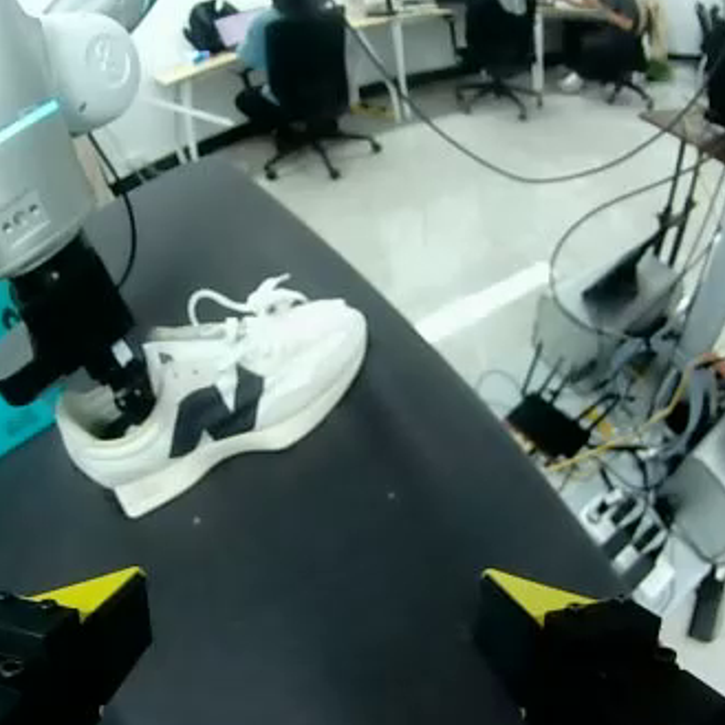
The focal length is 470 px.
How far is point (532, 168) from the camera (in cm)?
207.4
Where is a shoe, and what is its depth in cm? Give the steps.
Position in the image: (243, 382)
Endpoints: (172, 330), (265, 450)
Span in the image = sqrt((265 - 172)^2 + (450 - 330)^2) = 152 px
Actual span ≈ 13.0 cm
Distance = focal length * actual span / span in the image = 470 * 13.0 / 152 = 40.2 cm
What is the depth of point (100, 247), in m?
0.756
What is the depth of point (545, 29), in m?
2.801
